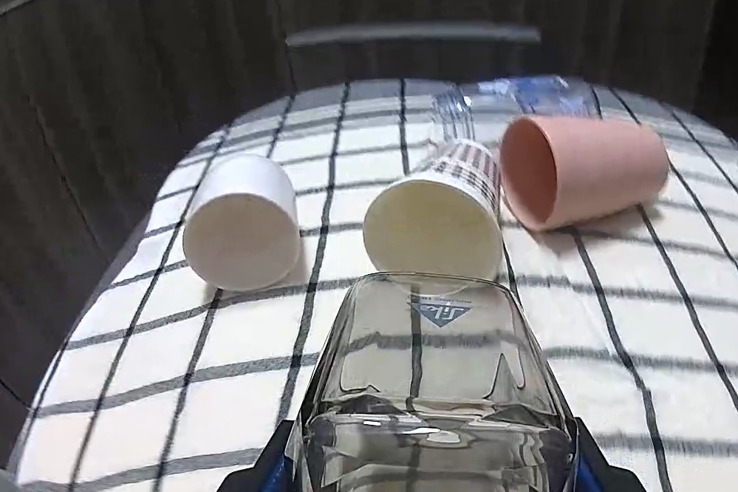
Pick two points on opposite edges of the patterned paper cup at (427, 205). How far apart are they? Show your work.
Actual size ≈ 6.3 cm
Opposite edges: (373, 201), (498, 211)
Size in the image = sqrt((498 - 373)^2 + (211 - 201)^2) = 125 px
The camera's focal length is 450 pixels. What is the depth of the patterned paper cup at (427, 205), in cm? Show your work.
Depth = focal length * actual size / size in the image = 450 * 6.3 / 125 = 22.7 cm
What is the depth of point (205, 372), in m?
0.222
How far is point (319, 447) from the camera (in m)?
0.088
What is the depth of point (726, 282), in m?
0.261
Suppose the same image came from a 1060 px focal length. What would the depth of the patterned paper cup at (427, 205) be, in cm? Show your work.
Depth = focal length * actual size / size in the image = 1060 * 6.3 / 125 = 53.4 cm
